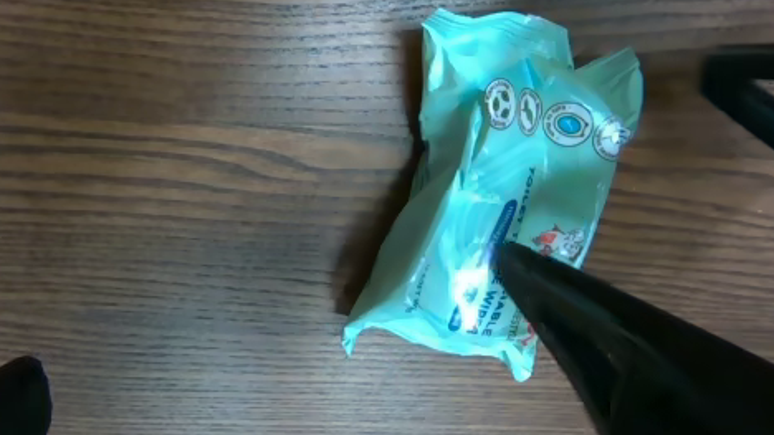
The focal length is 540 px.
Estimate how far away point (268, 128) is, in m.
0.186
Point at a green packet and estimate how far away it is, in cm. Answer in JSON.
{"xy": [530, 119], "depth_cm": 16.0}
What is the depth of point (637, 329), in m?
0.097
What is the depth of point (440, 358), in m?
0.222
